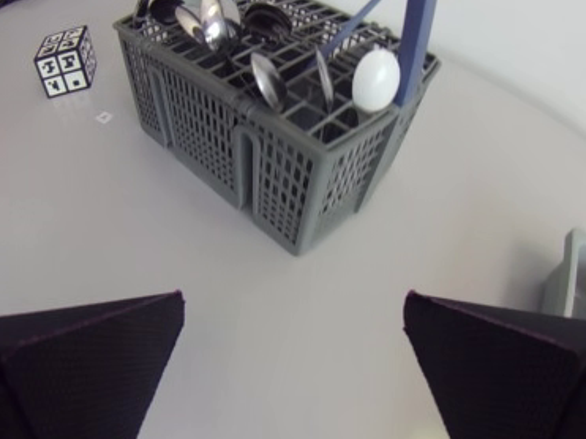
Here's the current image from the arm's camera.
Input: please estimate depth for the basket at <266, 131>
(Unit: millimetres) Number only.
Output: 194
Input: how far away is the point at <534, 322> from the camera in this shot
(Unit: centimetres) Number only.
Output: 6.1
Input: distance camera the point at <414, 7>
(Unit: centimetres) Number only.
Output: 15.5
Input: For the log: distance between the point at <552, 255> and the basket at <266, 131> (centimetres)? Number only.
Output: 30.6
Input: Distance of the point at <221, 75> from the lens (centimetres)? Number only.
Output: 20.8
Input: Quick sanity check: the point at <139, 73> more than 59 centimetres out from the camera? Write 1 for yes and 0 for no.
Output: 0
